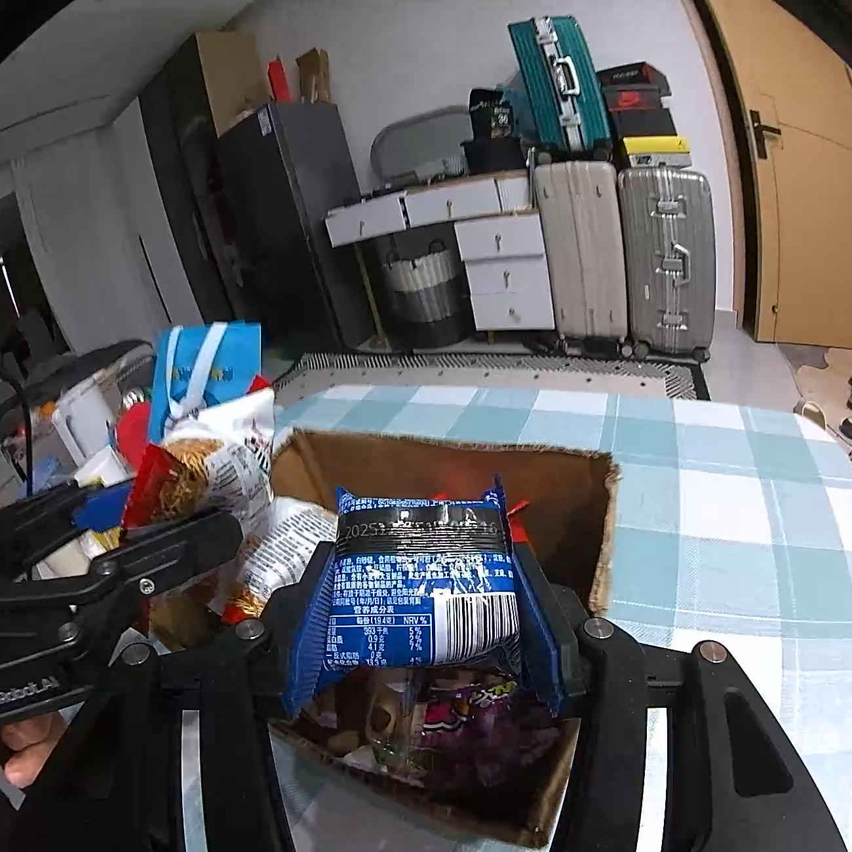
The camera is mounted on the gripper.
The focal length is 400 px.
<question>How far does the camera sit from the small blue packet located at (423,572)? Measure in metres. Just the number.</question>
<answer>0.098</answer>
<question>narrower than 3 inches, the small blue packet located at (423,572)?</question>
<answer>yes</answer>
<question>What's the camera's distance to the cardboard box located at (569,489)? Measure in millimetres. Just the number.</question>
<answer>203</answer>
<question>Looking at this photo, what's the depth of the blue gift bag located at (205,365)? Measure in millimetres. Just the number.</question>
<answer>564</answer>
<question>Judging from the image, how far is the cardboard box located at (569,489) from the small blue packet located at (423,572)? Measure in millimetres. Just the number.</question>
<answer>131</answer>
